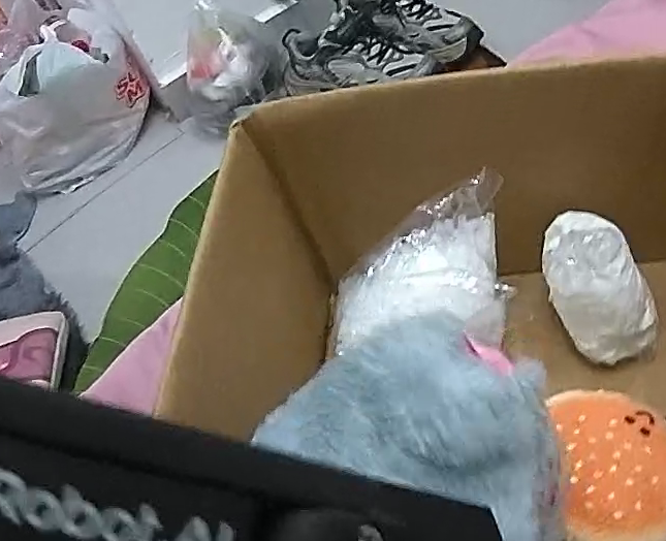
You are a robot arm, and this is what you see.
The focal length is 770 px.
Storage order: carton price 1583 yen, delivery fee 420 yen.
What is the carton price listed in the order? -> 1583 yen
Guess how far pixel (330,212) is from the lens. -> Approximately 284 mm.
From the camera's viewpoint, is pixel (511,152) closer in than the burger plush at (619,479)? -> No.
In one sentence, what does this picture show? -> A cardboard box with soft toys and white wrapped items inside sits on a floor among shoes and plastic bags, seen past a black gripper.
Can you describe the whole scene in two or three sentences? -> An open cardboard box holds a fluffy blue-grey plush item, a clear bag of white material, a white wrapped bundle and an orange round plush with a smiling face. Around the box are a leaf-shaped green item, pink fabric, plastic bags and some shoes on a pale tiled floor. Part of a black device with white lettering crosses the bottom left corner.
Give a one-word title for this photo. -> Unpacking
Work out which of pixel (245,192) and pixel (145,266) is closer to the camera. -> Pixel (245,192).
